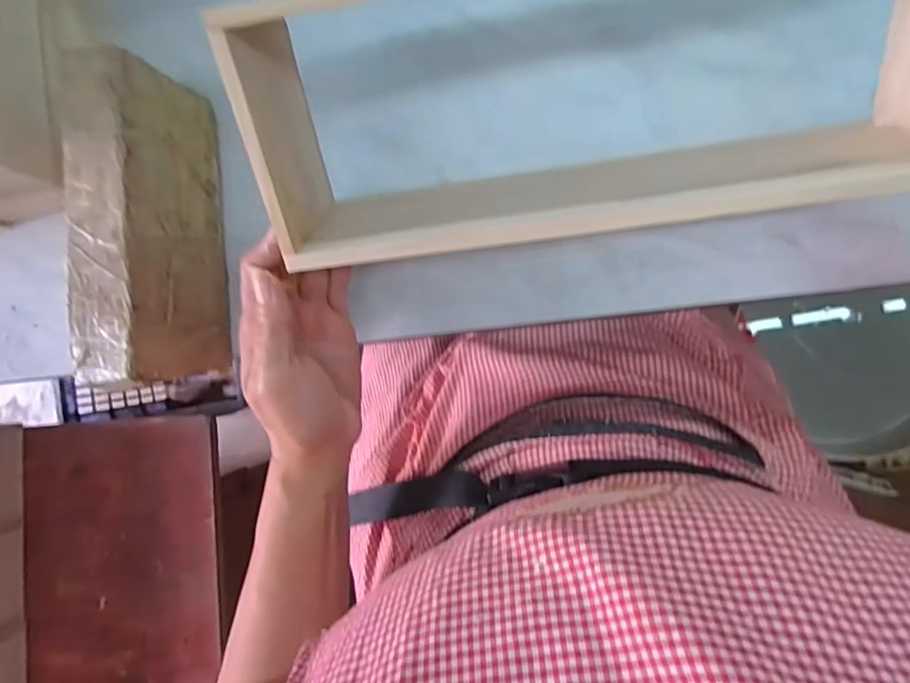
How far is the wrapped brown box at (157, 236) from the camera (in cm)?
37.8
